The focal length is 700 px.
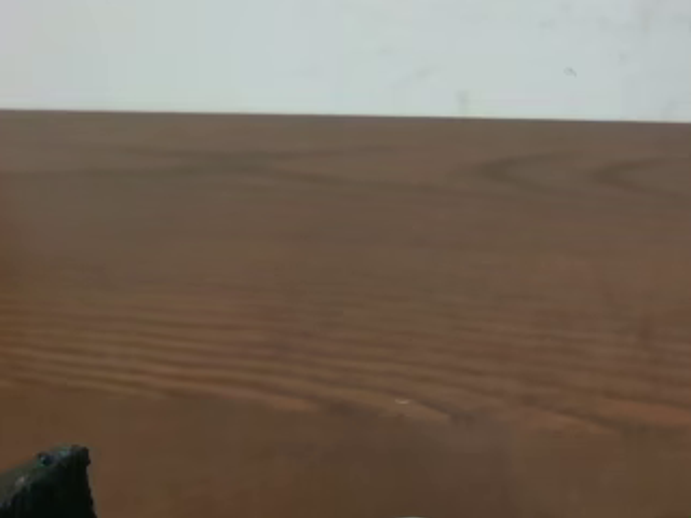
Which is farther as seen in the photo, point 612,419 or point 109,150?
point 109,150

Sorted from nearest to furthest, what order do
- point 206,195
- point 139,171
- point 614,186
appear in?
point 614,186, point 206,195, point 139,171

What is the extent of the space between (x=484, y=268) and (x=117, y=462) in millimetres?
222

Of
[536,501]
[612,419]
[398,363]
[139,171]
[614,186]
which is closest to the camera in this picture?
[536,501]

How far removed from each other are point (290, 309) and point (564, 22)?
0.326m

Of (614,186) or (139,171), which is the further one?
(139,171)

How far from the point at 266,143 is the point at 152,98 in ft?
0.463

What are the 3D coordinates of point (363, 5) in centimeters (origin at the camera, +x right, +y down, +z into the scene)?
(1.6, -20.7, 56.7)

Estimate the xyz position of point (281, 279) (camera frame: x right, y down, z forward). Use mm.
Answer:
(-37, 12, 426)

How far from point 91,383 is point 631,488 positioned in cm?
26.1

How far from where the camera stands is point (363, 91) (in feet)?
1.999

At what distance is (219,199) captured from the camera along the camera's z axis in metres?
0.517

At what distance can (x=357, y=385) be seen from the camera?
1.135ft

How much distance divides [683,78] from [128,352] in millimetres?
458

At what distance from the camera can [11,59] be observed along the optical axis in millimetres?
675

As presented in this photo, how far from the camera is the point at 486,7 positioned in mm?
544

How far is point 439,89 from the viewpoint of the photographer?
591 millimetres

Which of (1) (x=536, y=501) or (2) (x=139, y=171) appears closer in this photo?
(1) (x=536, y=501)

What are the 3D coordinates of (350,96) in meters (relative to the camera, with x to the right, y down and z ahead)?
(0.006, -0.143, 0.615)

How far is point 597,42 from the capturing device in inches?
21.16

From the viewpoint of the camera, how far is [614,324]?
362 millimetres

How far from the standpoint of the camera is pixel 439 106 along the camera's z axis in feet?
1.969

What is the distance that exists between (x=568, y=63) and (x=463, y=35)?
0.090 metres
